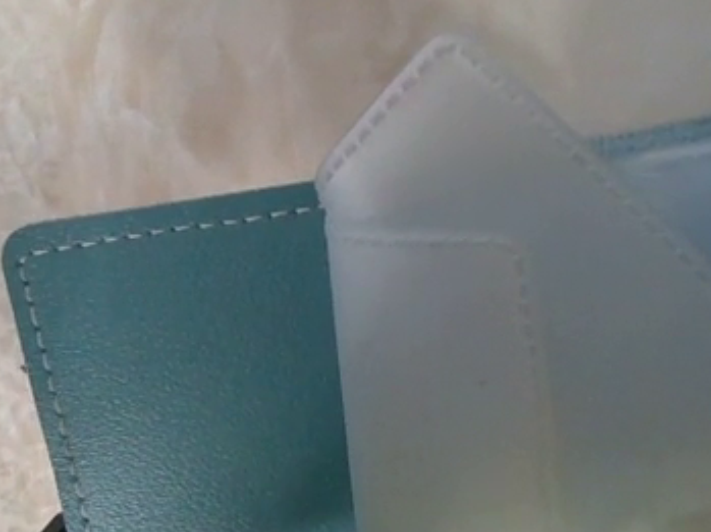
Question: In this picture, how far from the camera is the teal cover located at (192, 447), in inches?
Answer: 3.9 inches

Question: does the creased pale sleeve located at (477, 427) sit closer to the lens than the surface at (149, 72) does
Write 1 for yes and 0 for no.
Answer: 1

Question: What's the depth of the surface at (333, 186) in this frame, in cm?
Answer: 9.0 centimeters

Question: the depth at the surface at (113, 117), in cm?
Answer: 22.8 centimeters

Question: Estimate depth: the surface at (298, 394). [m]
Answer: 0.094 meters

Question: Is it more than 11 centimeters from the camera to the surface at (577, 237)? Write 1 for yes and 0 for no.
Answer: 0

